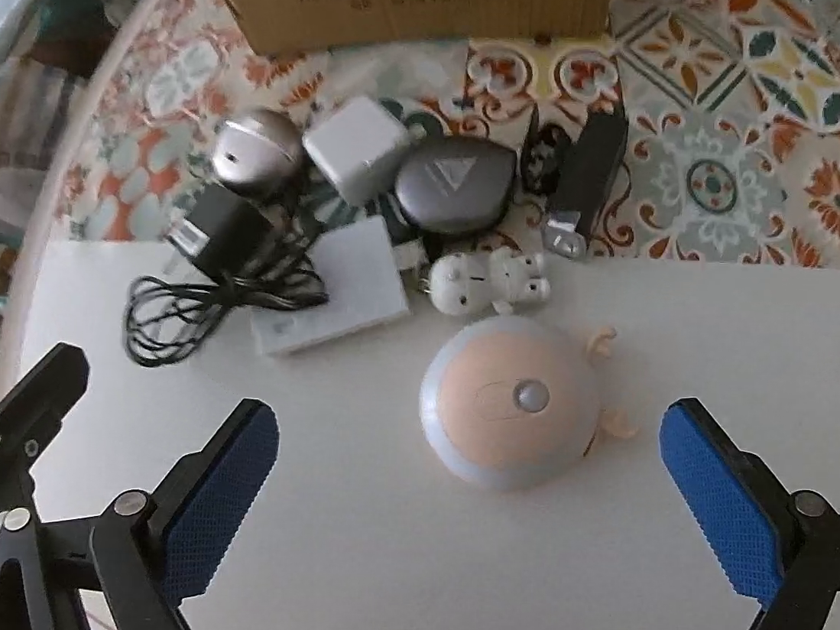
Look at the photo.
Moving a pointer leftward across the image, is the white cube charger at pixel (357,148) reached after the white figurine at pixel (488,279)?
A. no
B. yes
B.
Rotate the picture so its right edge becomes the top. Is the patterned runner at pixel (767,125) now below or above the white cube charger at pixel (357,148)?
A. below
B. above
B.
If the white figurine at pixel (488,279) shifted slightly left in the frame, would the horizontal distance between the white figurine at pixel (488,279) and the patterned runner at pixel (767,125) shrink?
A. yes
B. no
B.
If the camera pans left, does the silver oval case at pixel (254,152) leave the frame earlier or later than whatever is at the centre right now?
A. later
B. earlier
A.
